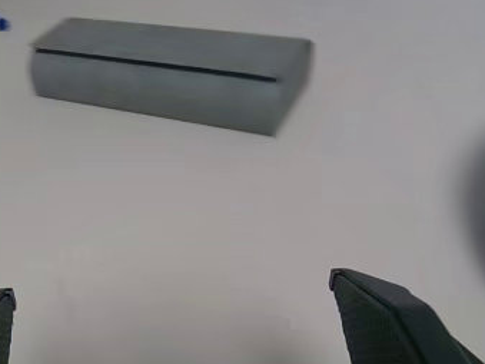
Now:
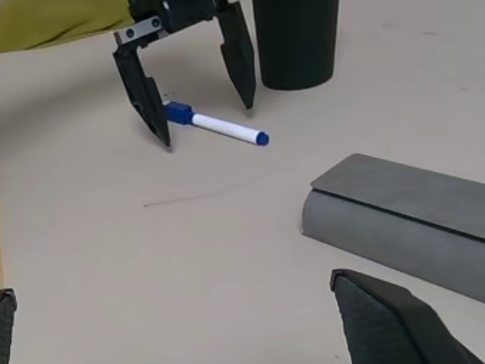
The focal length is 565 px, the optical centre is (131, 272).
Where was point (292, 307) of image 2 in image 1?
[23, 151]
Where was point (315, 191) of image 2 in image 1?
[38, 51]
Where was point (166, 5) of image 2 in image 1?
out of view
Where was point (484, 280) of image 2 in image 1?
[170, 99]
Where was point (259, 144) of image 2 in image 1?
[0, 29]
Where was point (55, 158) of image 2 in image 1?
out of view
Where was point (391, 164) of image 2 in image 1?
[96, 19]
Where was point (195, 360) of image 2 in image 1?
out of view
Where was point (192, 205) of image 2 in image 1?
out of view
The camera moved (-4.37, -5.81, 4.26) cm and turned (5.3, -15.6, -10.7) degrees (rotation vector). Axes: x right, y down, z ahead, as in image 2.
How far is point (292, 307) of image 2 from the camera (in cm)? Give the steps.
In image 1: (23, 151)
Lens distortion: small
Corrected for the turn = (23, 151) rotated by (-5.3, 15.6, 10.7) degrees = (197, 202)
Parallax in y = 202 - 307 = -105 px
Pixels from centre = 202 - 272 = -70 px
Depth = (focal length × move down - pixels from centre × move ahead) / parallax = (565 × (-5.81) - (-70) × 4.26) / (-105) = (-3282.65 - (-298.2)) / (-105) = -2984.45 / (-105) = 28.4 cm
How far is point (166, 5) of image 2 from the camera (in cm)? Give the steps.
In image 1: out of view, so can't triangulate
Estimated depth ≈ 38.4 cm
